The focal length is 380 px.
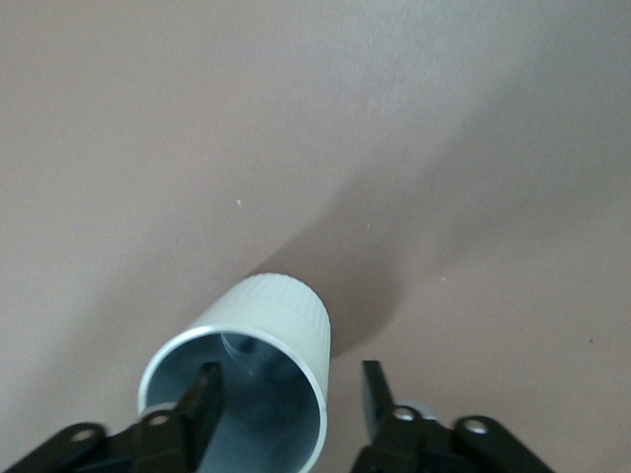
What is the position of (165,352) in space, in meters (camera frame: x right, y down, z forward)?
(-0.059, 0.044, 0.147)

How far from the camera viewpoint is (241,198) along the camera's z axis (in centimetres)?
23.4

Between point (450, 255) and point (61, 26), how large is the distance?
0.270 m

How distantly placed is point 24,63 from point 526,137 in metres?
0.303

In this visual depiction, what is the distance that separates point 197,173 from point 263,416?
0.475ft

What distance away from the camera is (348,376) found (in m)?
0.247

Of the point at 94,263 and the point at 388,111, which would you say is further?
the point at 94,263

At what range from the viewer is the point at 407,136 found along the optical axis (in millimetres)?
220

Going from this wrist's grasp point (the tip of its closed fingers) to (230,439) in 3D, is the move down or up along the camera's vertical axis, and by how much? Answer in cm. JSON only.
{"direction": "down", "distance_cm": 3.5}

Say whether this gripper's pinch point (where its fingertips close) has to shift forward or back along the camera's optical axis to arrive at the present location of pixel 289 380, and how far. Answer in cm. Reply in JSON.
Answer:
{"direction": "forward", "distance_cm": 6.2}

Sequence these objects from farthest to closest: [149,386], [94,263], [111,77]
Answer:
[94,263] > [111,77] > [149,386]

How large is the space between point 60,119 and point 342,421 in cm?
26.5

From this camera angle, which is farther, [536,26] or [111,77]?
[111,77]

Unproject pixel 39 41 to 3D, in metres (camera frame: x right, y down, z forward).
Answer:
(-0.168, -0.119, 0.228)

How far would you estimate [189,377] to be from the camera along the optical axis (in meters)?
0.177

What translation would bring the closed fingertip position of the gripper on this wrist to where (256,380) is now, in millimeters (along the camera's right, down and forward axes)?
(-25, 24, 60)

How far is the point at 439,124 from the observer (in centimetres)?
21.7

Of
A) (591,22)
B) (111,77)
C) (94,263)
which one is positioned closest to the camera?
(591,22)

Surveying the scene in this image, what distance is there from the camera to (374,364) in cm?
15.0

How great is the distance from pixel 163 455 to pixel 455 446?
76mm

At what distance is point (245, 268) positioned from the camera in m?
0.242

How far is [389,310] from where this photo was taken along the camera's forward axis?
23.8cm

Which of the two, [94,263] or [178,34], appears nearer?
[178,34]

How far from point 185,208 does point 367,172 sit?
11.4 centimetres

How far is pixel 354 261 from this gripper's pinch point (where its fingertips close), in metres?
0.091

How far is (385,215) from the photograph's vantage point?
0.750 ft

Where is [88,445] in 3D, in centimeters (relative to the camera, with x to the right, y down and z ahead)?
(-6.1, 5.5, 10.0)
